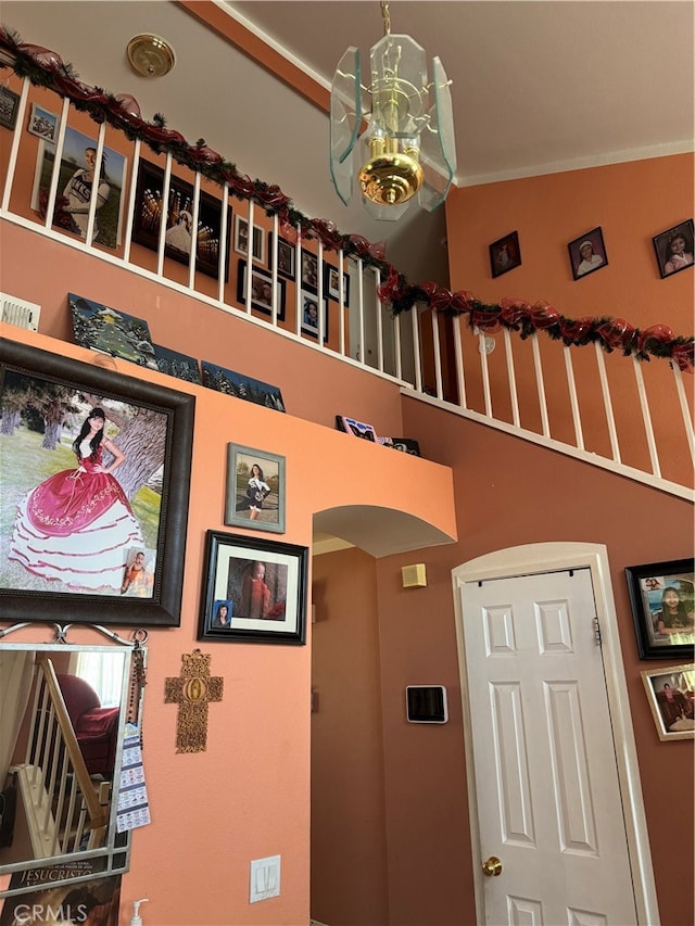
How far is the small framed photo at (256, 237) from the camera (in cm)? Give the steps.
Endpoints: (236, 216), (262, 264)
Actual size ≈ 40.7 cm
Size in pixels = √((262 - 236)² + (264 - 216)²) = 55 px
Focal length ≈ 630 px
Depth = focal length · actual size / size in pixels = 630 · 40.7 / 55 = 466.2 cm
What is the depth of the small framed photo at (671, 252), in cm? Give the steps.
Endpoints: (691, 218), (661, 278)
Actual size ≈ 39.2 cm
Size in pixels = √((691 - 661)² + (278 - 218)²) = 67 px
Depth = focal length · actual size / size in pixels = 630 · 39.2 / 67 = 368.6 cm
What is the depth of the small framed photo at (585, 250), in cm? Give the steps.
Endpoints: (599, 226), (574, 280)
Actual size ≈ 38.1 cm
Size in pixels = √((599 - 574)² + (280 - 226)²) = 60 px
Depth = focal length · actual size / size in pixels = 630 · 38.1 / 60 = 400.1 cm
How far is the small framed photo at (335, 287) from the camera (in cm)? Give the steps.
Endpoints: (326, 263), (348, 306)
Actual size ≈ 36.2 cm
Size in pixels = √((348 - 326)² + (306 - 263)²) = 48 px
Depth = focal length · actual size / size in pixels = 630 · 36.2 / 48 = 475.1 cm
